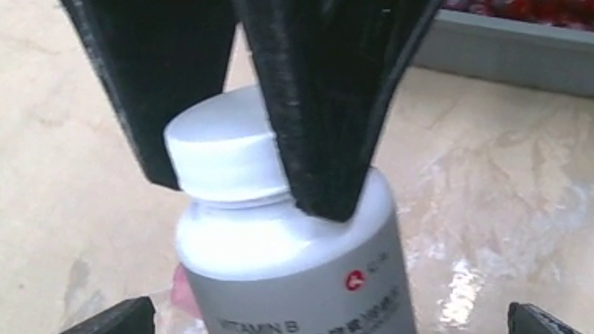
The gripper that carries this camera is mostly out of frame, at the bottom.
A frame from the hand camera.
Operator: Quick sanity check: is the small white-capped bottle at (x=301, y=295) closer than 1 centimetre to the end effector tips? Return JSON.
Robot: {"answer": false}
